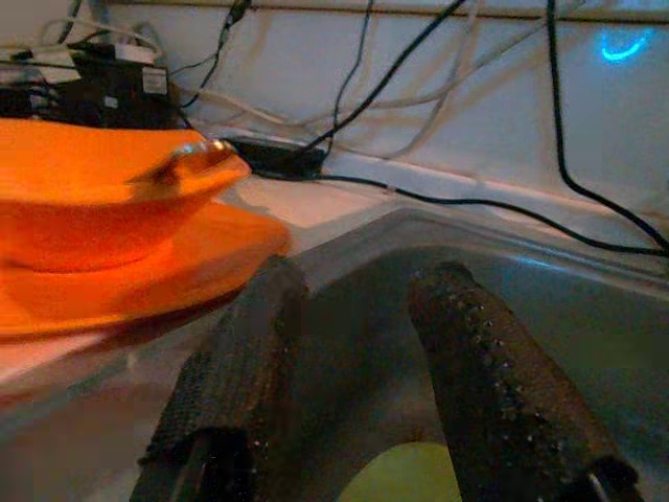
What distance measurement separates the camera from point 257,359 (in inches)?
2.60

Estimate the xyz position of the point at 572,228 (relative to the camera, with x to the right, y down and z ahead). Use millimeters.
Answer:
(240, -16, 417)

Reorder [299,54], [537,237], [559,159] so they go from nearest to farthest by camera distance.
[559,159] → [537,237] → [299,54]

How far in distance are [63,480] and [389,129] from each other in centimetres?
45.2

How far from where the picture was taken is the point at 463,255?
380 millimetres

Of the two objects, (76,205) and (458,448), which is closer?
(458,448)

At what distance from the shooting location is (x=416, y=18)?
1.416 ft

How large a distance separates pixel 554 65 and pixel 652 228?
17.7 cm

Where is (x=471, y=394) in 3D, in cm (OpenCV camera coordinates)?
(2.3, 2.6, 7.0)

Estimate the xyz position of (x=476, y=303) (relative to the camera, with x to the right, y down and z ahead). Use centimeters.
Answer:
(2.6, 1.1, 7.7)

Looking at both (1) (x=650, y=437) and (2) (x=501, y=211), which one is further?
(2) (x=501, y=211)

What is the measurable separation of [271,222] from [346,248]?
66 millimetres

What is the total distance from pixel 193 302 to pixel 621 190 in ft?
1.315

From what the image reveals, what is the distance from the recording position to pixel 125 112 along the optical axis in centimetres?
59.4

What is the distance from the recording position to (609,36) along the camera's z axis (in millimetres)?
361

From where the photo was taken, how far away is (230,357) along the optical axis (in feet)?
0.214

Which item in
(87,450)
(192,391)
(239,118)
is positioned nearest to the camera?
(192,391)

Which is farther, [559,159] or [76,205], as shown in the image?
[559,159]

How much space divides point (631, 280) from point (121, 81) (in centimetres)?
65.3

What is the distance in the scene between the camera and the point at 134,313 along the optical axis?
17.6 centimetres

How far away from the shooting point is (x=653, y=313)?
0.335 meters

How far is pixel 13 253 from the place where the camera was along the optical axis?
0.662 feet

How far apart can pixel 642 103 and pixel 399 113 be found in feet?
0.754
